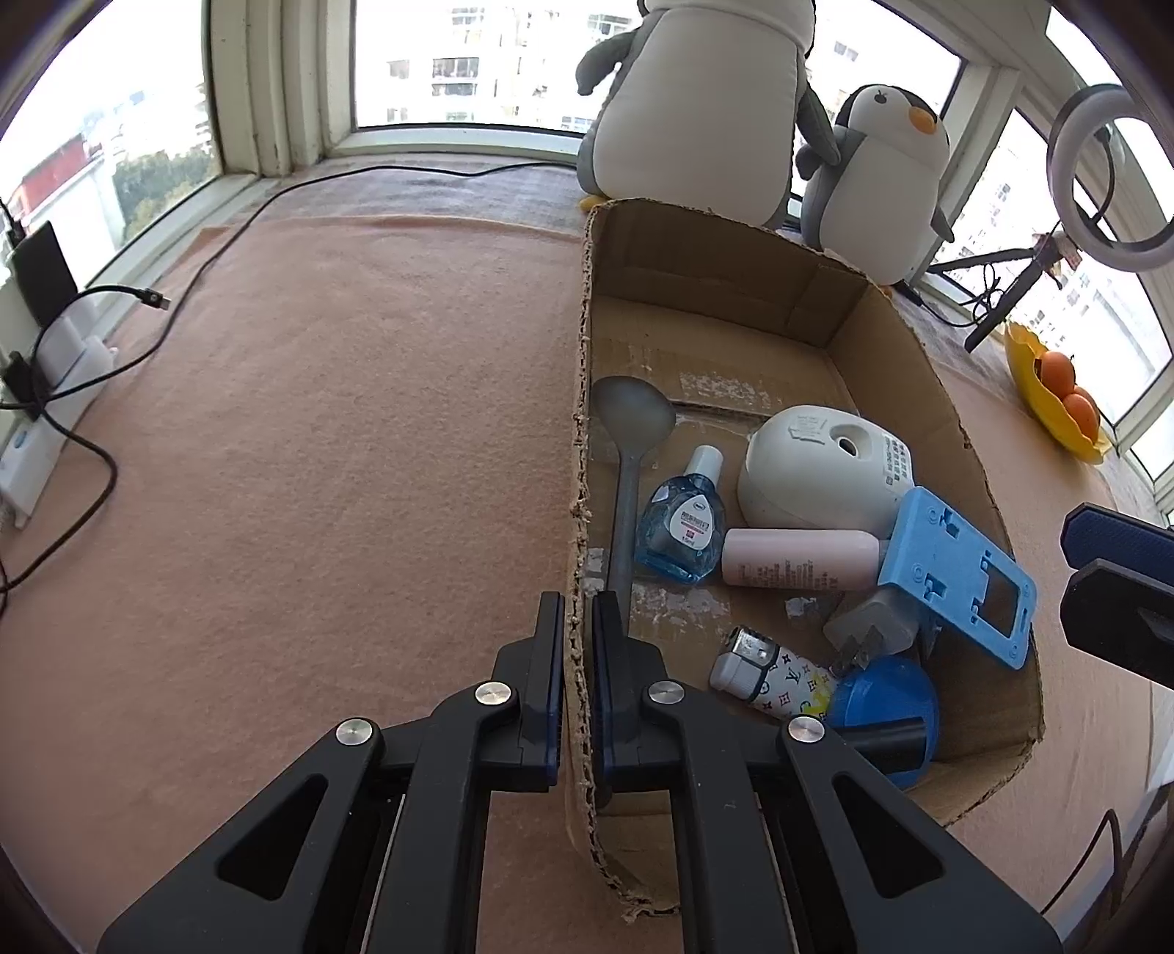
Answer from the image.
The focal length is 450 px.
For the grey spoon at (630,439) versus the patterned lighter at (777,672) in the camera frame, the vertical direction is up.
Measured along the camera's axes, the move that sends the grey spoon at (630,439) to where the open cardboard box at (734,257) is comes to 6 cm right, 11 cm up and 4 cm forward.
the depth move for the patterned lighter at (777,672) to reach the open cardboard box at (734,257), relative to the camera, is farther
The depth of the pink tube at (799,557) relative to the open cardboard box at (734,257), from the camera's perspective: closer.
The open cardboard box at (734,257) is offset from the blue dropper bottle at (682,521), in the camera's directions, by 5 cm right, 14 cm up and 6 cm forward.
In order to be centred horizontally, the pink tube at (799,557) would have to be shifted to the left.
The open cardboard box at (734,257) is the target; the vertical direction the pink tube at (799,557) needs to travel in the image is up.
